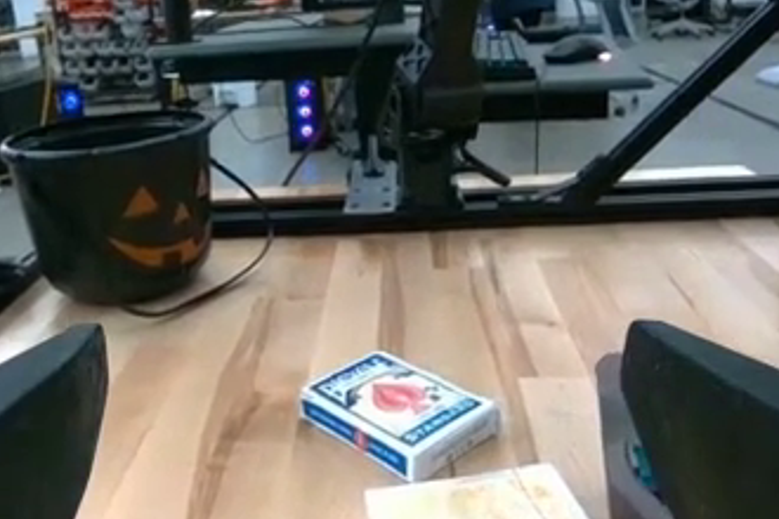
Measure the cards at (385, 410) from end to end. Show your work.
True span ~ 9.8 cm
Endpoints: (317, 379), (471, 450)
Apparent span = sqrt((471 - 317)**2 + (450 - 379)**2) = 170 px
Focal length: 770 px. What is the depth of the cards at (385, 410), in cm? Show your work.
Distance = focal length * true span / apparent span = 770 * 9.8 / 170 = 44.4 cm
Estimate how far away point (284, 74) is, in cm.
123.0
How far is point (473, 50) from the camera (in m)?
0.677
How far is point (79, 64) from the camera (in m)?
5.180
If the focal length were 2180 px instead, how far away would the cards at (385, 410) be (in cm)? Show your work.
Distance = focal length * true span / apparent span = 2180 * 9.8 / 170 = 125.7 cm
